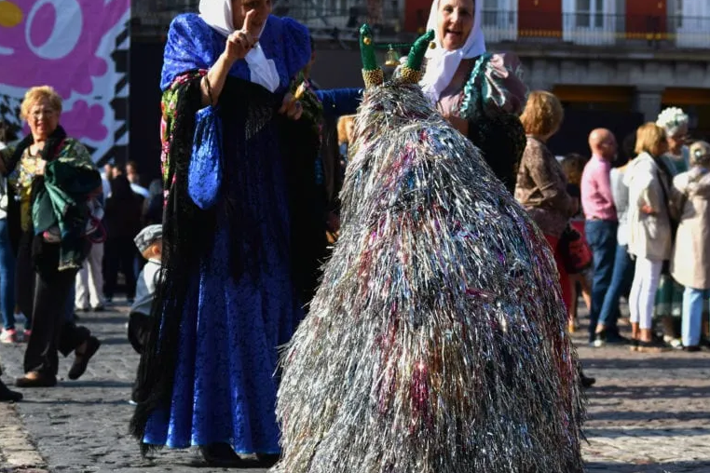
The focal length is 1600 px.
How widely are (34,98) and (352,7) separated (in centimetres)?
2602

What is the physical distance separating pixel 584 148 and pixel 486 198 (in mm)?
13376

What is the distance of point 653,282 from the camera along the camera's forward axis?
41.0 ft

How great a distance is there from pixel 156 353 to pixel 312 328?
1.30 metres

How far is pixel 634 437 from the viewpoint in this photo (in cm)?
755

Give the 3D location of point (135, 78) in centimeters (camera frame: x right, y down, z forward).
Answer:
(-391, -282, 2847)

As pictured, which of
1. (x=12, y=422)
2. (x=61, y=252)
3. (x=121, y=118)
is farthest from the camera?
(x=121, y=118)

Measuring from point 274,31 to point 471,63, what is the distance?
37.6 inches

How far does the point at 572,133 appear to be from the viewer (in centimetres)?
1799

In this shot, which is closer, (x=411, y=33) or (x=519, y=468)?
(x=519, y=468)

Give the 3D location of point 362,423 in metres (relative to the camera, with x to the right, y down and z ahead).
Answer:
(0.02, 0.55, 4.72)

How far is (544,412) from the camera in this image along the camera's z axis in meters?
4.75

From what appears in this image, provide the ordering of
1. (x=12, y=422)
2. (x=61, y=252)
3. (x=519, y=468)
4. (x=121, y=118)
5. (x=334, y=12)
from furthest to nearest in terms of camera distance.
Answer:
1. (x=334, y=12)
2. (x=121, y=118)
3. (x=61, y=252)
4. (x=12, y=422)
5. (x=519, y=468)

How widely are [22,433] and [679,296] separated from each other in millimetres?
7310

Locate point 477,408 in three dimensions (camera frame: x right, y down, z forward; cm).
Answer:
(36, 50, 465)

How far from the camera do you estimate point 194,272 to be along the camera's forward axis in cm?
619

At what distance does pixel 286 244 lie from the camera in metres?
6.26

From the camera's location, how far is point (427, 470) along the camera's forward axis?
15.2ft

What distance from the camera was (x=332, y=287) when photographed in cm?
499

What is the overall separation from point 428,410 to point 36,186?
550cm

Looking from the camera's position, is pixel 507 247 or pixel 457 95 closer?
pixel 507 247

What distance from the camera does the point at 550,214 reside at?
9863 mm
